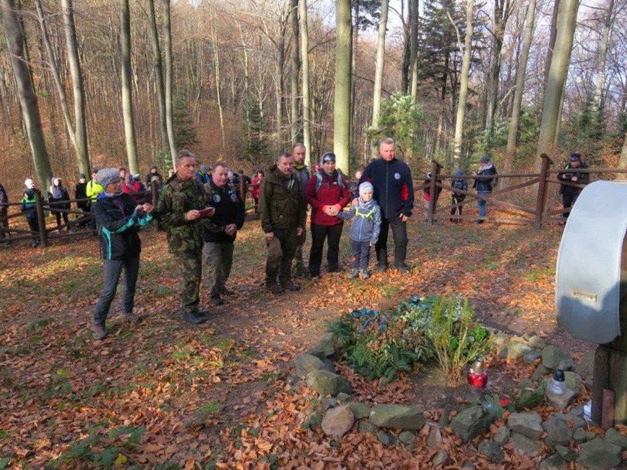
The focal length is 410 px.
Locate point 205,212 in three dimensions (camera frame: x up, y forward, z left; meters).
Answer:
(0.25, 4.49, 1.18)

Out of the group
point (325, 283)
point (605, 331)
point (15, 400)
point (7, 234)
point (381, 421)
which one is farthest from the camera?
point (7, 234)

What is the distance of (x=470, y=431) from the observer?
8.74 feet

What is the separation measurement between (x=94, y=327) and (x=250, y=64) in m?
35.7

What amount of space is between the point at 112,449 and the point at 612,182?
3373 millimetres

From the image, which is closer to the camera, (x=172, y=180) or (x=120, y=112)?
(x=172, y=180)

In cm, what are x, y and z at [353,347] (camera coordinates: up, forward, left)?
(-107, 388, -38)

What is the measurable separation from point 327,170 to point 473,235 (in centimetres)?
486

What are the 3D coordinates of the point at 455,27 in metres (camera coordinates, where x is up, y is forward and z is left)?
(10.79, 21.12, -7.40)

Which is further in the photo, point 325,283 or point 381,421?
point 325,283

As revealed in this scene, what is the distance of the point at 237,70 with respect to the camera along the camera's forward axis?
38878 mm

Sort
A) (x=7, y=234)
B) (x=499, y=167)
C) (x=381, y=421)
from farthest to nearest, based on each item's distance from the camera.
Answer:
(x=499, y=167)
(x=7, y=234)
(x=381, y=421)

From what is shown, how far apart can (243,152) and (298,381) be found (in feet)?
85.8

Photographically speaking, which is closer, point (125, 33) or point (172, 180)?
point (172, 180)

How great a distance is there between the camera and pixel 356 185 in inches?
456

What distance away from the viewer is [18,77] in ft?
38.9

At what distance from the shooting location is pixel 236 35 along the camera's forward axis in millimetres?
32354

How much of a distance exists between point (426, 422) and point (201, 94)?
4207cm

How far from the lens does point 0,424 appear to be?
10.3 ft

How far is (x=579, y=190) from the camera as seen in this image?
29.8ft

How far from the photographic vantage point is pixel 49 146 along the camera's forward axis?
2539 cm

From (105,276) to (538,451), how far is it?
4.11 metres

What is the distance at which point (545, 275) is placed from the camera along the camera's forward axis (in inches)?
227
